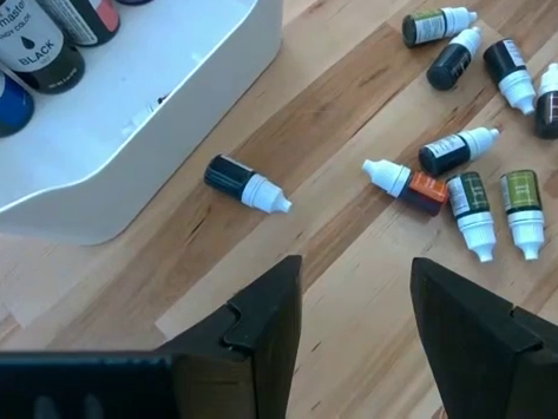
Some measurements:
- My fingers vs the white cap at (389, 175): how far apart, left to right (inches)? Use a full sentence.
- Lining my fingers up with the white cap at (389, 175) takes a sideways move of 0.9 inches right.
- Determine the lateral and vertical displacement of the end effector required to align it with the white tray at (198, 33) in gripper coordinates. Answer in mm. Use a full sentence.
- The alignment correction needed for the white tray at (198, 33) in the gripper frame is 95 millimeters left and 79 millimeters up.
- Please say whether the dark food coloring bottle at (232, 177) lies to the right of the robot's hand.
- Nope.
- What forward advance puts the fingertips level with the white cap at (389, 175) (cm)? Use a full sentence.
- The axial distance from the jaws to the white cap at (389, 175) is 11.0 centimeters.
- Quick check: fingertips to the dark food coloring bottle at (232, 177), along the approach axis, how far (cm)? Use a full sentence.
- The forward distance from the fingertips along the approach axis to the dark food coloring bottle at (232, 177) is 10.6 centimeters.
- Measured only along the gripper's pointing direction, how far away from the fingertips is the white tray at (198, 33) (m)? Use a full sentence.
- Moving straight along its axis, the tool tip reaches the level of the white tray at (198, 33) after 0.172 meters.
